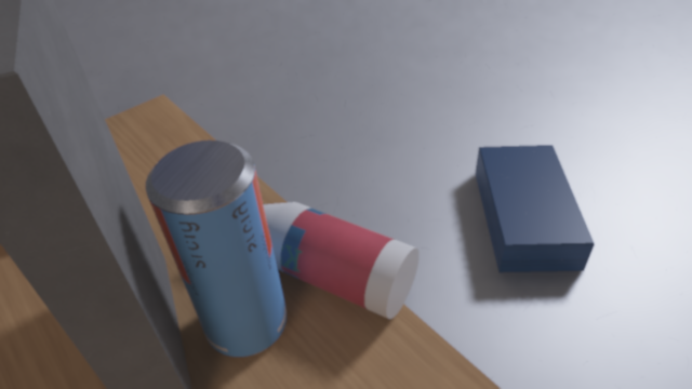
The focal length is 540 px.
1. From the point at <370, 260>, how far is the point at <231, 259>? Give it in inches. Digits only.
4
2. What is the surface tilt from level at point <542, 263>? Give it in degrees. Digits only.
90
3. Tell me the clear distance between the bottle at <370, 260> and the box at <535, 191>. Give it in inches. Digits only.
2
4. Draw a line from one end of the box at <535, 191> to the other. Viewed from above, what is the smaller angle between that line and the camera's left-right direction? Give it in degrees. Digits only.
89
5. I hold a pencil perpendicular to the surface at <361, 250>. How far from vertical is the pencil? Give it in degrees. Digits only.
12
